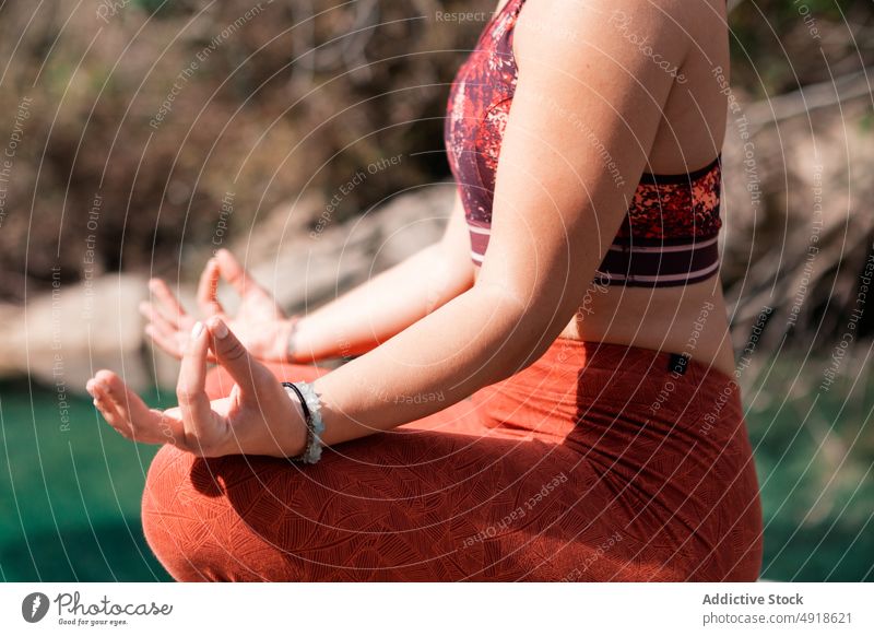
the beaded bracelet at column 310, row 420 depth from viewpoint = 123 cm.
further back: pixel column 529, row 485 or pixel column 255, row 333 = Pixel column 255, row 333.
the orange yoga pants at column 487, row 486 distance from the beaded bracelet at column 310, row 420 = 16 cm.
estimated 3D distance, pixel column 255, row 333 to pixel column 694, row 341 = 48 cm.
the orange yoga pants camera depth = 129 cm.
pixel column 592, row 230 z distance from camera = 126 cm.
